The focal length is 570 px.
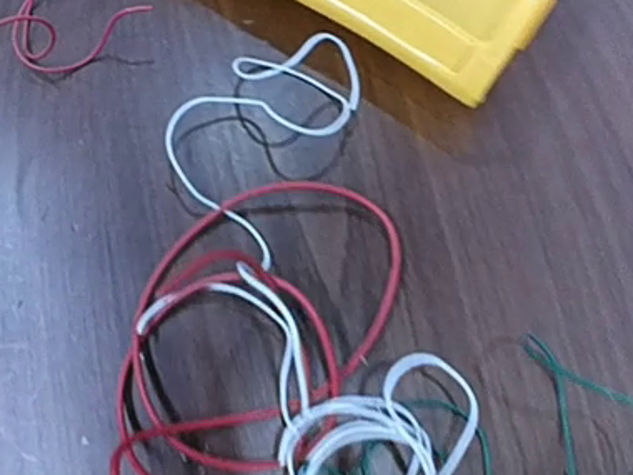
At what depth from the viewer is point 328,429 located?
21.7cm

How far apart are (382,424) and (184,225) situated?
0.118m

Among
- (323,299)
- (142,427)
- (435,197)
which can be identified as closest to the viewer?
(142,427)

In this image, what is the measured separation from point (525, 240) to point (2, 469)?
25.4 centimetres

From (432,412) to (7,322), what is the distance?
185 millimetres

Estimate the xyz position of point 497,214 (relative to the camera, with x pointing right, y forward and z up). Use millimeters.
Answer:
(85, 257, 11)

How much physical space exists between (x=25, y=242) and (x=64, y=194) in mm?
28

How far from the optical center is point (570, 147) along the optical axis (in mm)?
275

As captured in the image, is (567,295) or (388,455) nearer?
(388,455)

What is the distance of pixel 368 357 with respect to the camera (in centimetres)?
22.9

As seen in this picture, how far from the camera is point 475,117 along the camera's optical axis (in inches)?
10.82

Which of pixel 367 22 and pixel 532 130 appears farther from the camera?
pixel 532 130

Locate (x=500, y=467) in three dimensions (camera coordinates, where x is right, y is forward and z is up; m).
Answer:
(0.077, 0.217, -0.097)

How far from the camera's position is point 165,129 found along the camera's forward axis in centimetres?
25.6

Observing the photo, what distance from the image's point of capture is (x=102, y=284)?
229 mm

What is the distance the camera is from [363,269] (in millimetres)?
242

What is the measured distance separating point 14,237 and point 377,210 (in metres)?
0.165

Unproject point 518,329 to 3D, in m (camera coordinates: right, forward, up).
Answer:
(0.090, 0.239, -0.041)

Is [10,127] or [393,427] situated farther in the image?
[10,127]

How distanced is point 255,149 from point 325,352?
0.097 metres

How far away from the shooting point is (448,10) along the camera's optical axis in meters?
0.296

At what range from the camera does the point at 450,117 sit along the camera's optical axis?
0.273 metres

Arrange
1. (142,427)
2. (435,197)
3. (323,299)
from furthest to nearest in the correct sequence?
(435,197), (323,299), (142,427)
